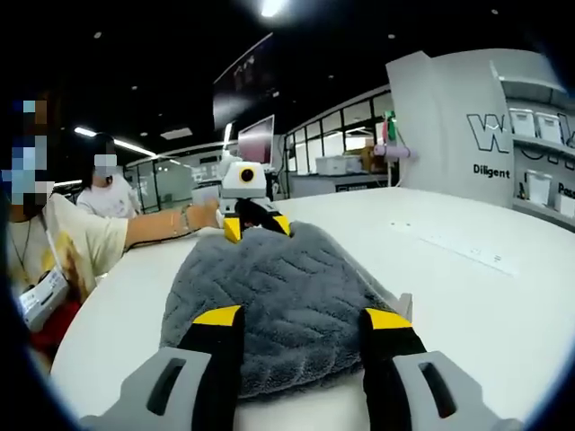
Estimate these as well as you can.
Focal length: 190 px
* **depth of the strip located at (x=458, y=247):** 22 cm
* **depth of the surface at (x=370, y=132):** 361 cm
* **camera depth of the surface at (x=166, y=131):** 386 cm
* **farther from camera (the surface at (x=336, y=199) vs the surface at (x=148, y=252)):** The surface at (x=336, y=199)
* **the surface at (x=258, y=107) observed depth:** 69 cm
